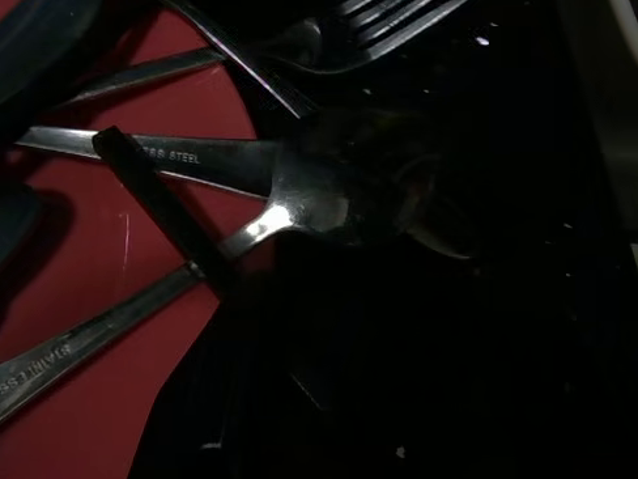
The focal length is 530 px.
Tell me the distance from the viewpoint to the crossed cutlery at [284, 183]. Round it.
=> 0.12 m
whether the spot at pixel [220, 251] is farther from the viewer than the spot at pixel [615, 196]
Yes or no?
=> No
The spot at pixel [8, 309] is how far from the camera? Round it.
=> 0.12 m
